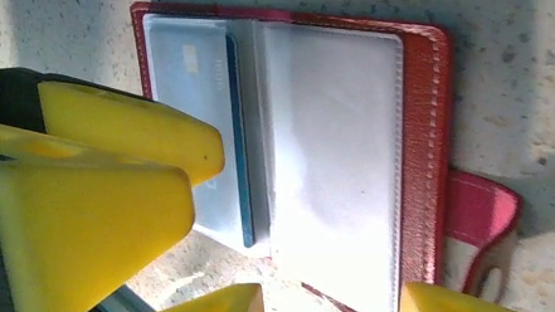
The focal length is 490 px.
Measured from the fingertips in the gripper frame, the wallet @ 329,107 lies 0 in to the left, 0 in up and 3 in forward.
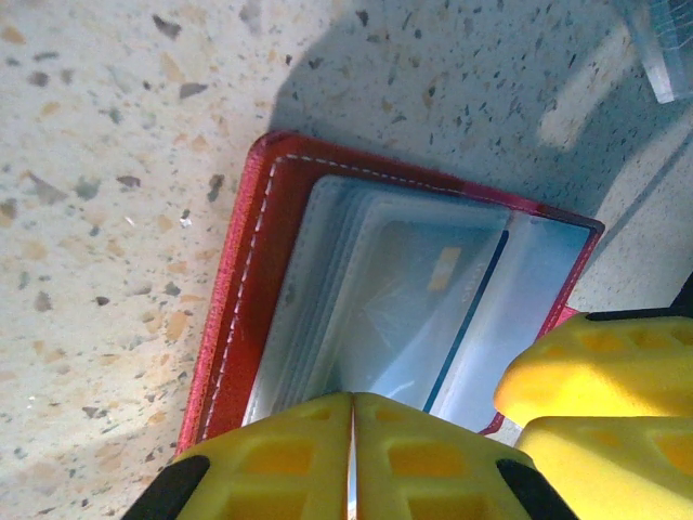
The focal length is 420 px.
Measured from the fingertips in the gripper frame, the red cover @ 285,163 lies 0 in to the left, 2 in up and 0 in back.
